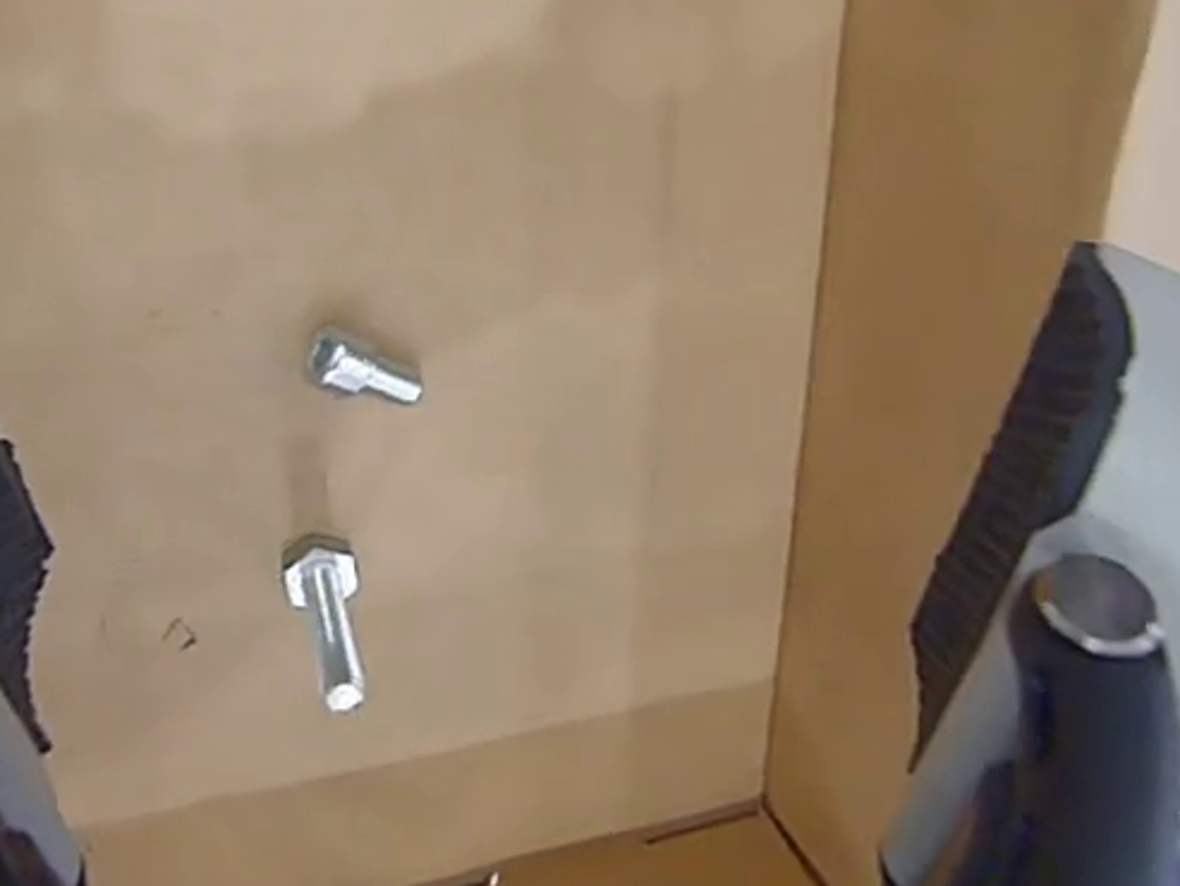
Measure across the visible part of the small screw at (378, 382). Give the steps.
True size ≈ 2.1 cm
Edges: (312, 350), (415, 401)
Size in the image = √((415 - 312)² + (401 - 350)²) = 115 px
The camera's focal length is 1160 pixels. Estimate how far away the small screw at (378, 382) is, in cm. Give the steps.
Depth = focal length · true size / size in the image = 1160 · 2.1 / 115 = 21.2 cm
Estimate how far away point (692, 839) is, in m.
0.289
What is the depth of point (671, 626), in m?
0.265
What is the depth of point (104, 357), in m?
0.202
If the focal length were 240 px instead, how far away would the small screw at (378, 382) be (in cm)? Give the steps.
Depth = focal length · true size / size in the image = 240 · 2.1 / 115 = 4.4 cm
